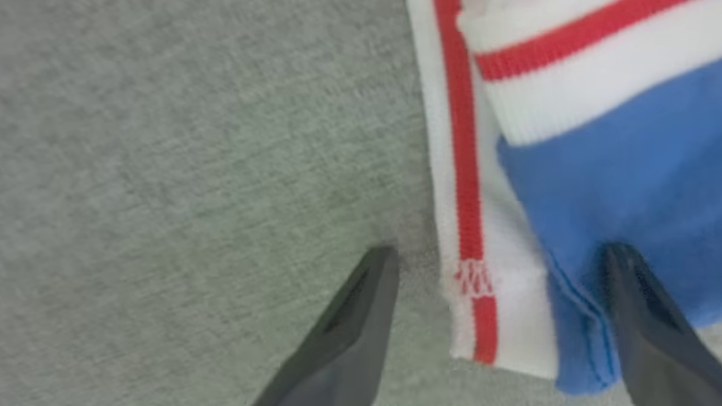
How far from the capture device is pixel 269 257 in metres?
0.109

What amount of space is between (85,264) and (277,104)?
5.6cm

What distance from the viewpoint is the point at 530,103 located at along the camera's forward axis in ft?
0.255

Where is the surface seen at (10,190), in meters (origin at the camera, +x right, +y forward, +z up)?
(-0.067, 0.116, 0.002)

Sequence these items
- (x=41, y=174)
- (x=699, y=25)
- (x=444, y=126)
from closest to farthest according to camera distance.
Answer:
(x=699, y=25), (x=444, y=126), (x=41, y=174)

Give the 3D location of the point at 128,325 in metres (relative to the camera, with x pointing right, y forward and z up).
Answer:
(-0.049, 0.124, -0.027)

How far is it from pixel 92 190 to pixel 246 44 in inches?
1.73

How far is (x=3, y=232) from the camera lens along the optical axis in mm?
120

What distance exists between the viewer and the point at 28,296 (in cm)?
12.6

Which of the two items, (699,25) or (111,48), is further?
(111,48)

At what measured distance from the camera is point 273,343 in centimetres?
11.8

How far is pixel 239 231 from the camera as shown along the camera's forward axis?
108 mm

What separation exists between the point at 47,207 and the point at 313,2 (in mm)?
68

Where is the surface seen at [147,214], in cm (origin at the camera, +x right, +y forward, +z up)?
(-4.0, 11.1, -0.2)

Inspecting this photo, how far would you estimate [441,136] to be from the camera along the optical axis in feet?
0.299

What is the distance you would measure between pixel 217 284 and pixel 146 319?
20 mm

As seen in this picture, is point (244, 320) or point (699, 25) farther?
point (244, 320)

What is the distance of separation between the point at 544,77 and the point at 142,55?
68mm

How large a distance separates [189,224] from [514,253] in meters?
0.063

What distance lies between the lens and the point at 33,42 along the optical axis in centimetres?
10.2

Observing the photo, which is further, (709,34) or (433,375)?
(433,375)

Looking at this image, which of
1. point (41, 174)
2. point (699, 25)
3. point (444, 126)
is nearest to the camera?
point (699, 25)

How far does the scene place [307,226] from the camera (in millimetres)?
105
